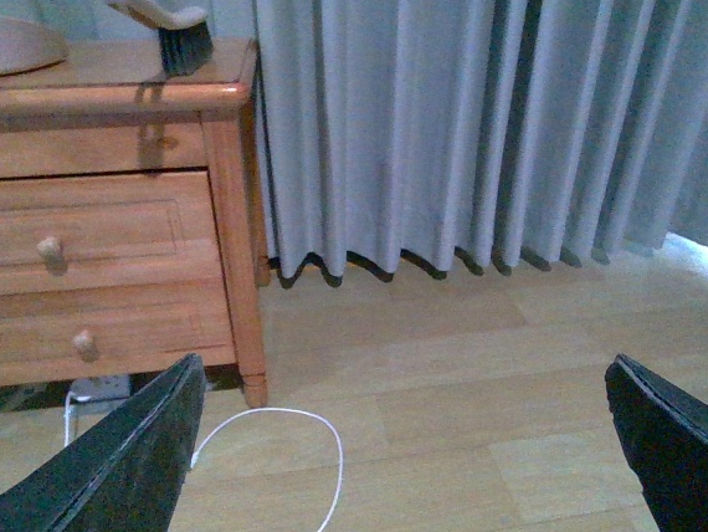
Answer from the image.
Input: Please tell me whether the point at (292, 22) or the point at (461, 327) is farther from the camera.
Output: The point at (461, 327).
Input: Estimate the distance from the camera to the point at (65, 412). (Unit: cm)
Output: Approximately 78.2 centimeters.
Input: So how far away from us is the point at (673, 465) in this picture in cm?
Output: Approximately 8.1 centimeters.
Input: What's the depth of the point at (88, 29) in this frame in cm?
Output: Approximately 75.8 centimeters.
Input: how far away is the point at (591, 287) from the camera in this shot
(Unit: cm)
Output: Approximately 114.0 centimeters.
Input: Please give distance of the point at (591, 287) from the point at (88, 29). (Unit: cm)
Output: Approximately 111.6 centimeters.
Input: How much distance lies between the point at (461, 327) and the point at (65, 412), point to point in cm?
Output: Approximately 73.7 centimeters.
